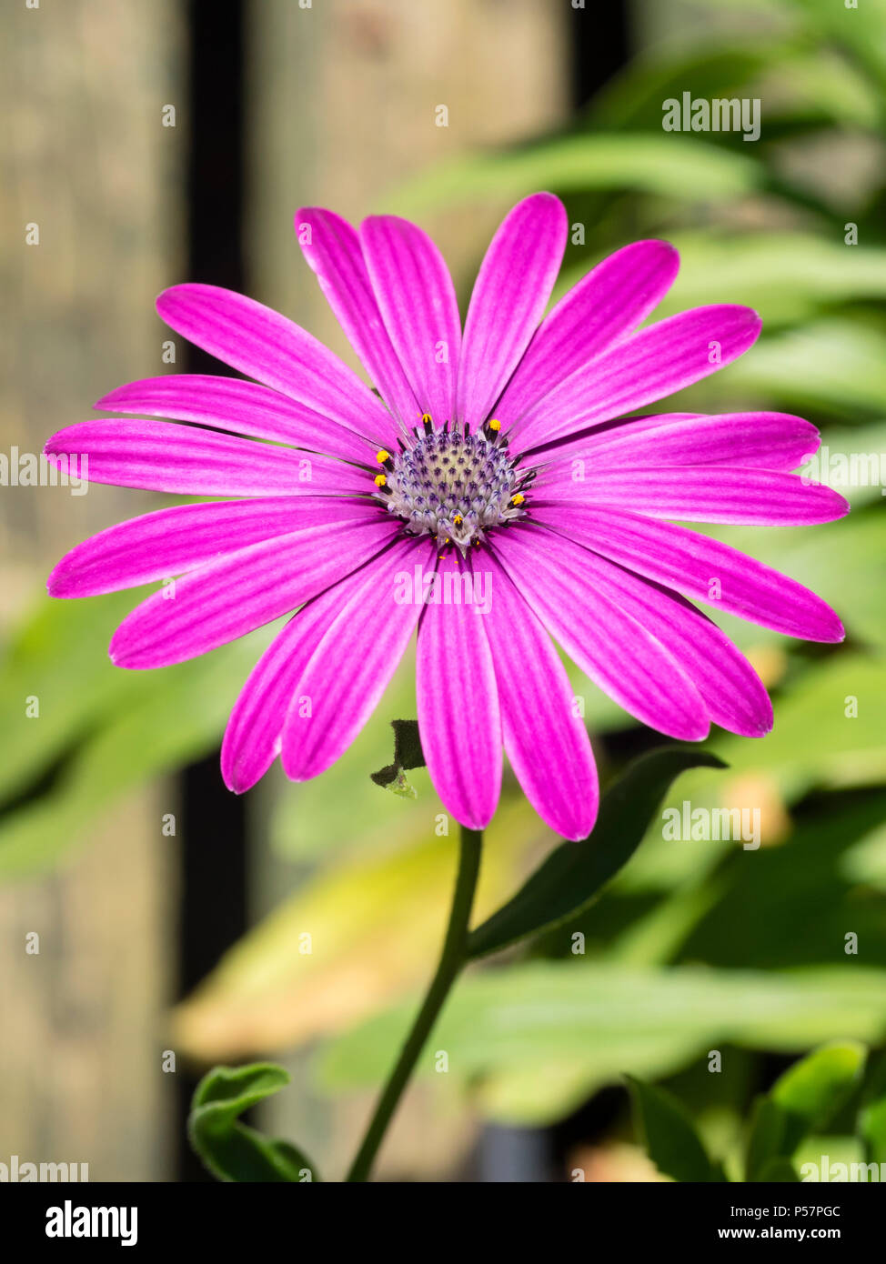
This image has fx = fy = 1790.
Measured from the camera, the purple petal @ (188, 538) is 136 mm away.
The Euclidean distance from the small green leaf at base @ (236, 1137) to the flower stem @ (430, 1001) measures 23 mm.
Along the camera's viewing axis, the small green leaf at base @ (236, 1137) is 156 mm out.
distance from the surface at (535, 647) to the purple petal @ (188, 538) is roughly 28 mm
